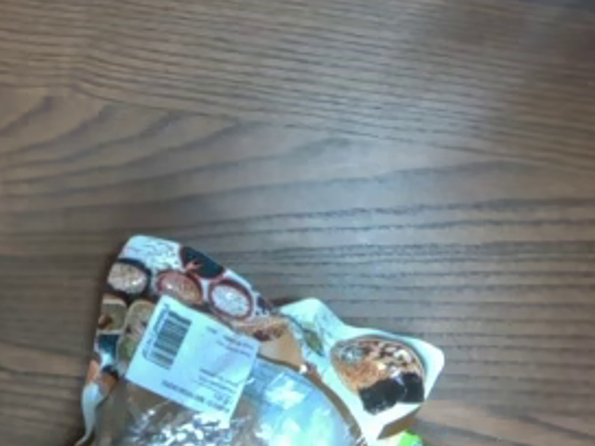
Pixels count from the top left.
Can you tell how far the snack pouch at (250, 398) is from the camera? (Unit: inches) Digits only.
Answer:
11.9
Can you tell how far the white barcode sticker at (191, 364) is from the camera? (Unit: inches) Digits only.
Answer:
12.0
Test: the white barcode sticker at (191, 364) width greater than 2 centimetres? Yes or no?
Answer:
yes
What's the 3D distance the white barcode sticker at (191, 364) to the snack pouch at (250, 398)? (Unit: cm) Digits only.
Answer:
2.9
